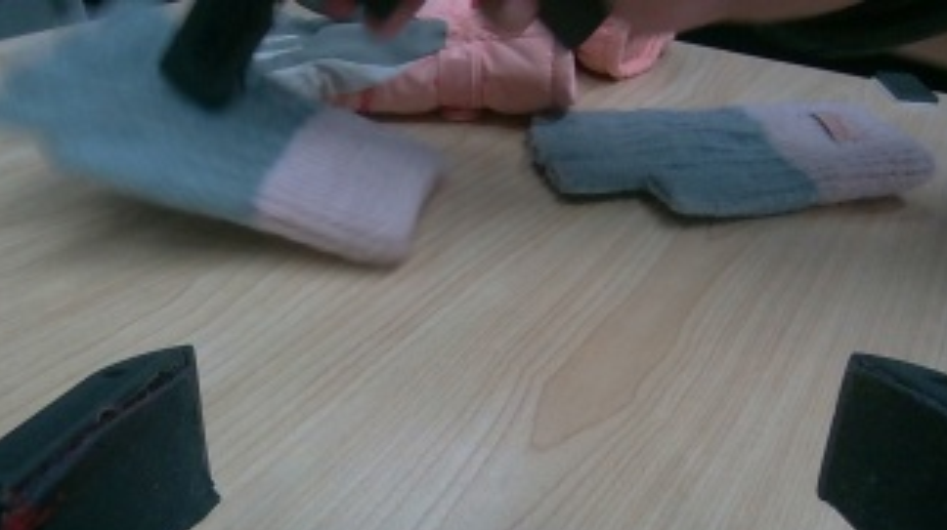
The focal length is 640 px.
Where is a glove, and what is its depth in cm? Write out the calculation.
Pixel: (763, 159)
Edge pixels: (541, 169), (928, 152)
Size in the image = √((928 − 541)² + (169 − 152)²) = 387 px
Actual size ≈ 16.3 cm
Distance = focal length × actual size / size in the image = 640 × 16.3 / 387 = 27.0 cm
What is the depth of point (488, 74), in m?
0.305
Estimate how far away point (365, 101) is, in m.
0.314
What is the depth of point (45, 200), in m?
0.260
